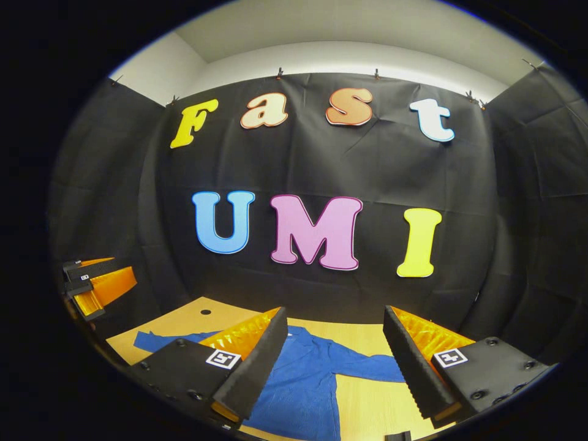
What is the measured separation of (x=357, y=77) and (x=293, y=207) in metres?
0.822

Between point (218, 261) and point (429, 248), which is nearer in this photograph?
point (429, 248)

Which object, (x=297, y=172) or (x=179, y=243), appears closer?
(x=297, y=172)

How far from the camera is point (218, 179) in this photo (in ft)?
2.791

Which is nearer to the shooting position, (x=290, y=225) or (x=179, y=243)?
(x=290, y=225)

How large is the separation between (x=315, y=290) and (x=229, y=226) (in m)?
0.483

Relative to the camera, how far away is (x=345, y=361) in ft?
1.524

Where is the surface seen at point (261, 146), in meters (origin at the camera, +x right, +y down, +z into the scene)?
(-0.157, -0.368, 0.805)

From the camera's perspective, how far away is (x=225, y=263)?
0.871 meters

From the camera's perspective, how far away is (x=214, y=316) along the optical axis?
2.541ft

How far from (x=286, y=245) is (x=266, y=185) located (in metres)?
0.289

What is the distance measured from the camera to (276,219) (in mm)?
798

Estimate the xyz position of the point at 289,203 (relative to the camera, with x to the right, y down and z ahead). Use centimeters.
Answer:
(-1.9, -7.7, 77.1)

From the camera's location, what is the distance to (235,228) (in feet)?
2.764

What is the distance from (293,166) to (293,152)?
0.228 feet

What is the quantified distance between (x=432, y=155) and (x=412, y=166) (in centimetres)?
12.1

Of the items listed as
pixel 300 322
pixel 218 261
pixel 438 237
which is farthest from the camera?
pixel 218 261

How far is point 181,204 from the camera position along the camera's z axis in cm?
90.0

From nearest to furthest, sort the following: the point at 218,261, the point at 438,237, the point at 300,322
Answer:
the point at 438,237
the point at 300,322
the point at 218,261

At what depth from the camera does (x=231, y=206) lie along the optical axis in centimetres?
84.2

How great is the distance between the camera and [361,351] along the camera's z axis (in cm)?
51.2

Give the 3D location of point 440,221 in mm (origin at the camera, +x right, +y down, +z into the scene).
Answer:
(569, 1, 617)

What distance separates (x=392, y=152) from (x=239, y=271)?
34.68 inches
